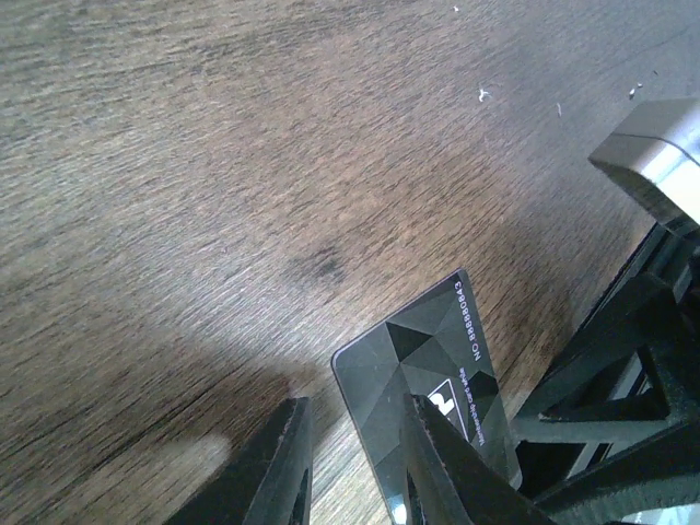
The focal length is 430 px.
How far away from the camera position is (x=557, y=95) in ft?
0.533

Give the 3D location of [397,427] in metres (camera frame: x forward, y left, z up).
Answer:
(0.117, -0.012, -0.044)

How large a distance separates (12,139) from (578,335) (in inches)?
7.04

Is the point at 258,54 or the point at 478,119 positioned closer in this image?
the point at 258,54

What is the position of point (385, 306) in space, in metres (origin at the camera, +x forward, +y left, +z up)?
(0.113, -0.008, -0.011)

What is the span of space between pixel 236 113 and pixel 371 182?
37 mm

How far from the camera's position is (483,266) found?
0.138 meters

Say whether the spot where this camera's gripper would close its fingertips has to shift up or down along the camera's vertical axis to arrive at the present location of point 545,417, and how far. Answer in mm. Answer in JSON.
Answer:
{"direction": "down", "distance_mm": 23}

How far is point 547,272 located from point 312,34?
118mm

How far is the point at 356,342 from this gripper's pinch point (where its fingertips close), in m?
0.020

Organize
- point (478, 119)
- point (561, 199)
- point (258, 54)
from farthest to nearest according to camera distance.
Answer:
point (561, 199) → point (478, 119) → point (258, 54)

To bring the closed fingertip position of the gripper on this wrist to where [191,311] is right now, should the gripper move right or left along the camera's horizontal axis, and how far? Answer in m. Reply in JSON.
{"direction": "left", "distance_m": 0.032}

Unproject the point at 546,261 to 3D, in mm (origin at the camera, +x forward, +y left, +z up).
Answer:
(160, -72, 2)

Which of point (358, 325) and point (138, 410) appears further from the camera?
point (358, 325)

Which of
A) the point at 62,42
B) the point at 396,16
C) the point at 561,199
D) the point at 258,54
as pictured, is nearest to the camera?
the point at 62,42

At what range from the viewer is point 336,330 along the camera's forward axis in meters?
0.104

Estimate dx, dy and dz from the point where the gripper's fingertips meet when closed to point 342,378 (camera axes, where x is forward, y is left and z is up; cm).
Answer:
(1.0, 0.3, 0.7)

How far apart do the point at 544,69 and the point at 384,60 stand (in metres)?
0.079

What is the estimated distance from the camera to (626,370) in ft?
0.591

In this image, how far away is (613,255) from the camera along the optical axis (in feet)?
0.637

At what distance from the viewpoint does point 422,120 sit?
0.120m

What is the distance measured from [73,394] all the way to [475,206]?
11.4 centimetres

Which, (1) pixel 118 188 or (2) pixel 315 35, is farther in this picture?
(2) pixel 315 35

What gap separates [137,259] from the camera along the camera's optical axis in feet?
0.254

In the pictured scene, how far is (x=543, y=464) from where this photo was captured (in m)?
0.166

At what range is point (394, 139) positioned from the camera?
4.48 inches

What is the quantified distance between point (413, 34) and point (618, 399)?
0.157 m
